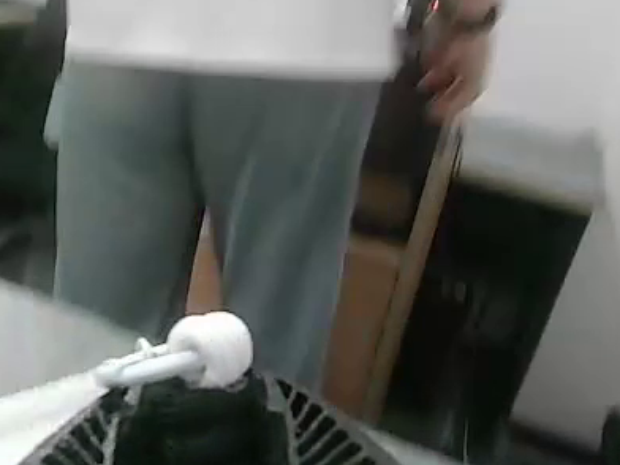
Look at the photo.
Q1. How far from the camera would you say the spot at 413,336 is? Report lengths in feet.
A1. 5.4 ft.

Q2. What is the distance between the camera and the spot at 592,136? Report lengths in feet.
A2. 5.3 ft.

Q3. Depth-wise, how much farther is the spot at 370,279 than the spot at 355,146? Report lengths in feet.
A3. 1.8 ft.

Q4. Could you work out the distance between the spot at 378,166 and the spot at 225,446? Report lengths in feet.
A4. 4.2 ft.

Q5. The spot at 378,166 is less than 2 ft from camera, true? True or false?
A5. False.

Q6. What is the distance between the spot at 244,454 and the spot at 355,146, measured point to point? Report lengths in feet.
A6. 2.2 ft.

